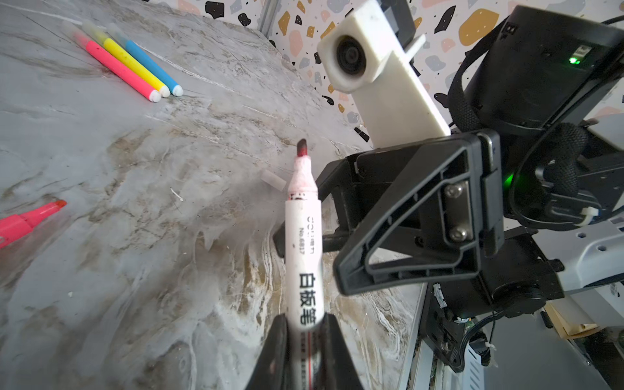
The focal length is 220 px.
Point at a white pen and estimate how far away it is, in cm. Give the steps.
Position in the image: (304, 229)
Opposite edges: (285, 265), (322, 264)
Size in the image = sqrt((322 - 285)^2 + (265 - 264)^2) = 37 px
Real size ≈ 1.5 cm
Depth = focal length * real size / size in the image = 220 * 1.5 / 37 = 8.9 cm
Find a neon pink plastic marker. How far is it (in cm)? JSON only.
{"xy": [70, 30], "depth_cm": 28.7}
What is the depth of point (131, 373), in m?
0.150
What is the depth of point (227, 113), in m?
0.358
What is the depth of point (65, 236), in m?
0.172
